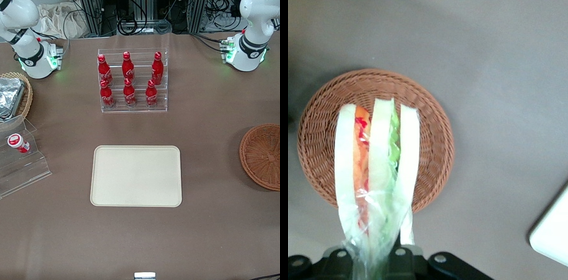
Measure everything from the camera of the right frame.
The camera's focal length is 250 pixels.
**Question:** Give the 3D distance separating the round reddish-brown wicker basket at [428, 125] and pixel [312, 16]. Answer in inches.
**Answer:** approx 11.6in

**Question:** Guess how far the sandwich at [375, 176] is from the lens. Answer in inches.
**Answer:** Its depth is about 6.0in.

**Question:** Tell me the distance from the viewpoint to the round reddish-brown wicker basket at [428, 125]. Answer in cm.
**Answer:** Roughly 49.0cm.

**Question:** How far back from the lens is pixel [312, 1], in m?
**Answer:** Around 0.439m.

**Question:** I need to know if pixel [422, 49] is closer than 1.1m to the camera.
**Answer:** Yes

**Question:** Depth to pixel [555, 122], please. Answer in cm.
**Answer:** Depth: 50.5cm.

